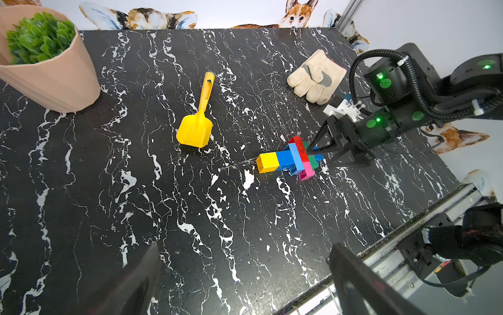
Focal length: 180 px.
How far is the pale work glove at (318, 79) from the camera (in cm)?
57.0
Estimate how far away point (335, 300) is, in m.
0.324
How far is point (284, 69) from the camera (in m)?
0.567
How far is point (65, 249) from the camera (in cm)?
26.8
